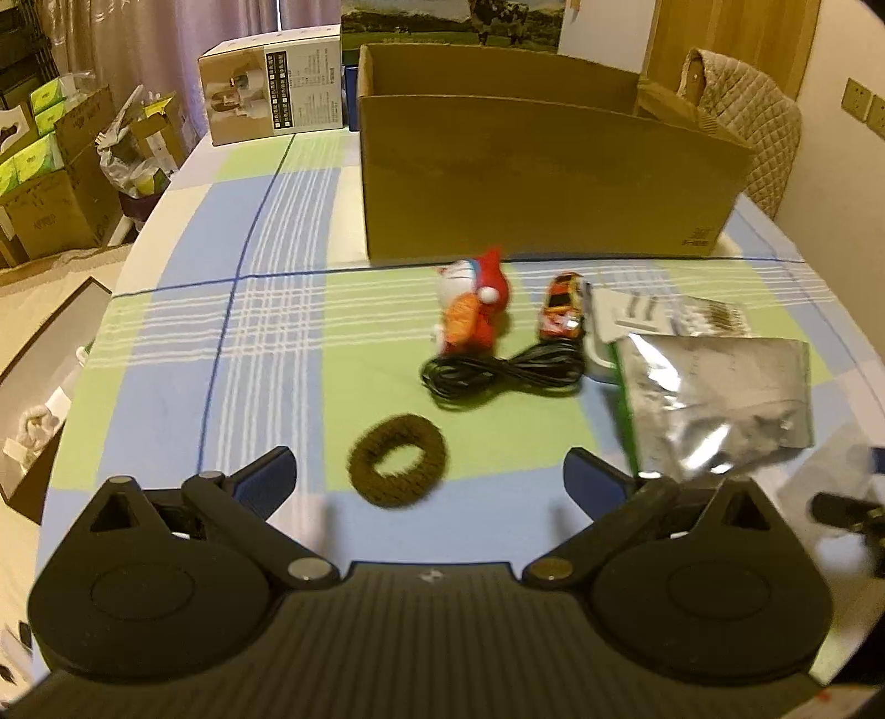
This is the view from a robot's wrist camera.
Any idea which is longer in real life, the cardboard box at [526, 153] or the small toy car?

The cardboard box

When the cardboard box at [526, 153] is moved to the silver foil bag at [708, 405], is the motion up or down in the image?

Down

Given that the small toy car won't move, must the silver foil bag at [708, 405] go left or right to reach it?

Left

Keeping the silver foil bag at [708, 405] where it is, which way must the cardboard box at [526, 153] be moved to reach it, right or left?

Right

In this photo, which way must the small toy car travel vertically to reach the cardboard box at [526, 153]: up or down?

Up

